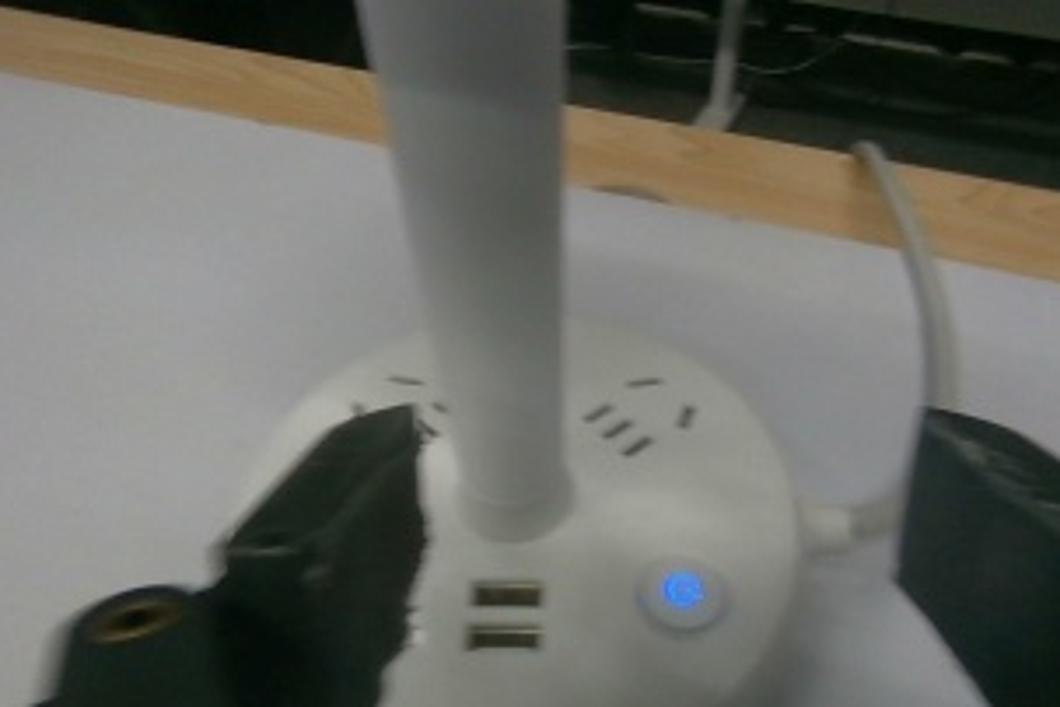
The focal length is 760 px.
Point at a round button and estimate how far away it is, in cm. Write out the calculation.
Location: (683, 589)
Edge pixels: (638, 595), (725, 595)
Span in pixels = 725 - 638 = 87 px
Actual span: about 1.6 cm
Depth = focal length * actual span / span in pixels = 760 * 1.6 / 87 = 14.0 cm
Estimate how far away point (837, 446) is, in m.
0.21
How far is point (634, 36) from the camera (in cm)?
176.7
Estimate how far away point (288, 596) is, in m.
0.07
